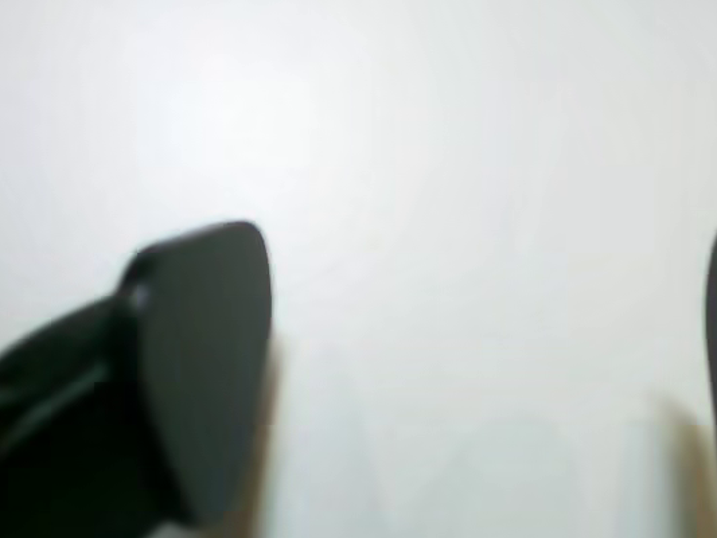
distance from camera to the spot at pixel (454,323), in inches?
approx. 5.5 in
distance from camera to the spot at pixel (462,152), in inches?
approx. 6.0 in
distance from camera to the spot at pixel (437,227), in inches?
approx. 5.8 in
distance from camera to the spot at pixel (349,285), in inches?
approx. 5.6 in
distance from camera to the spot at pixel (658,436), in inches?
approx. 5.2 in
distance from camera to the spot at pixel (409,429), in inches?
approx. 5.2 in
